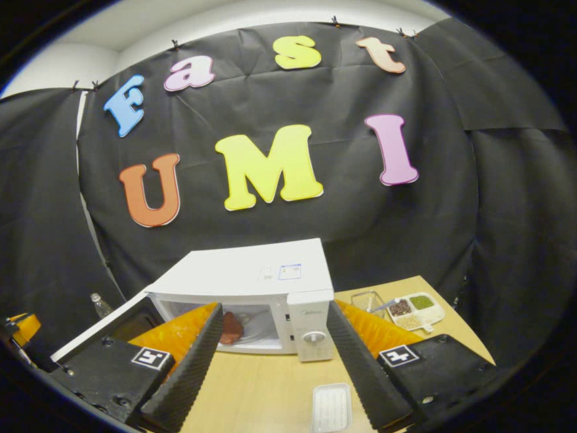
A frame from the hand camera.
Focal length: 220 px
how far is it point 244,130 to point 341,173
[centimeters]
40.4
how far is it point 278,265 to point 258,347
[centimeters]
24.4
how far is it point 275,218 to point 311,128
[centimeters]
40.7
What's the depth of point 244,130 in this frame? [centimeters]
72.4
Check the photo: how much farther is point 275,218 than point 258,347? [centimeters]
35.9
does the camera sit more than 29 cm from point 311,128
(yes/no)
yes
